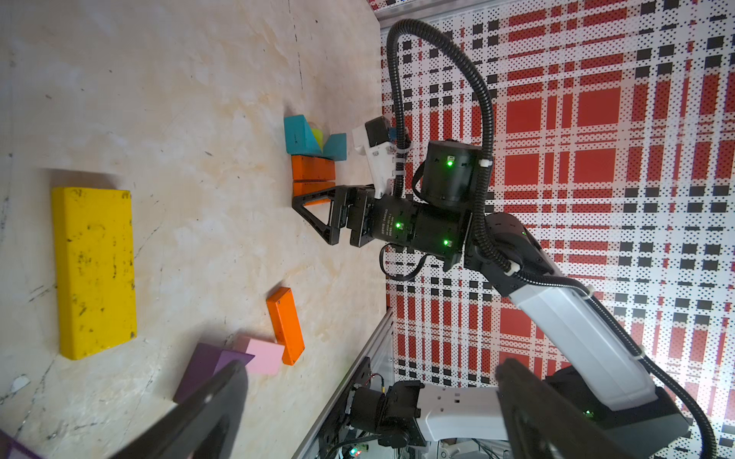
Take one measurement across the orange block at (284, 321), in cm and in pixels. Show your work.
Actual size: about 9.1 cm
Endpoints: (277, 290), (295, 362)
Apparent size = sqrt((295 - 277)^2 + (362 - 290)^2) = 74 px
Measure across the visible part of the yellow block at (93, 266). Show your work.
Actual size: about 8.7 cm
Endpoints: (90, 188), (98, 351)
Apparent size = sqrt((98 - 90)^2 + (351 - 188)^2) = 163 px
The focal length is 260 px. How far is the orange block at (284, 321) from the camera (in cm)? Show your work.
Depth = focal length * actual size / apparent size = 260 * 9.1 / 74 = 32.0 cm
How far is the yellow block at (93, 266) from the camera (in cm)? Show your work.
Depth = focal length * actual size / apparent size = 260 * 8.7 / 163 = 13.9 cm
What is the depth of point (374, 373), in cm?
62.4
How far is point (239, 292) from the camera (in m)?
0.255
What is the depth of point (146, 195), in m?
0.181
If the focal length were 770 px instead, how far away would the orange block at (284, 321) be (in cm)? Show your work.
Depth = focal length * actual size / apparent size = 770 * 9.1 / 74 = 94.7 cm
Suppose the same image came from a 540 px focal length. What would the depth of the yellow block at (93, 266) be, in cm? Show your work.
Depth = focal length * actual size / apparent size = 540 * 8.7 / 163 = 28.8 cm
